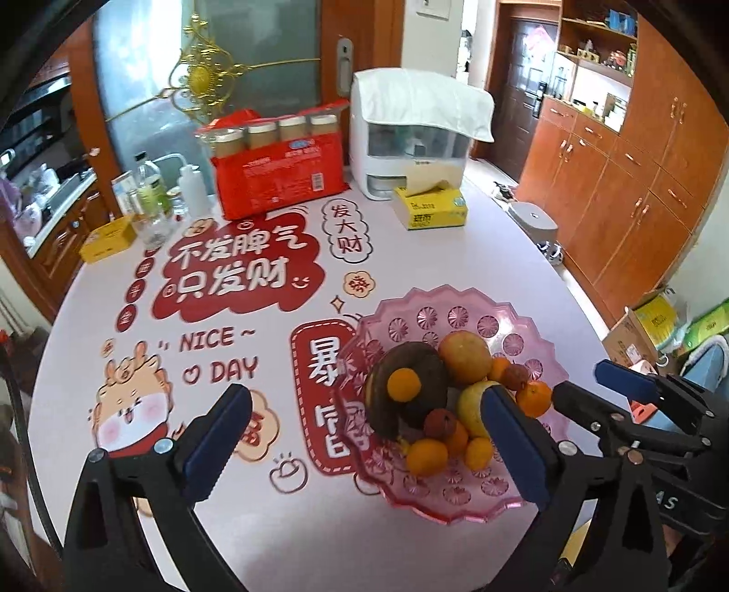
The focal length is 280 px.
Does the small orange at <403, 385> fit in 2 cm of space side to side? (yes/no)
No.
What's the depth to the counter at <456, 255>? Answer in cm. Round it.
~50 cm.
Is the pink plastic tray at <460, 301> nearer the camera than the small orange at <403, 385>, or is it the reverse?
The small orange.
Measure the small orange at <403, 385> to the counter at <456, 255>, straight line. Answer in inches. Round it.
~13 in.
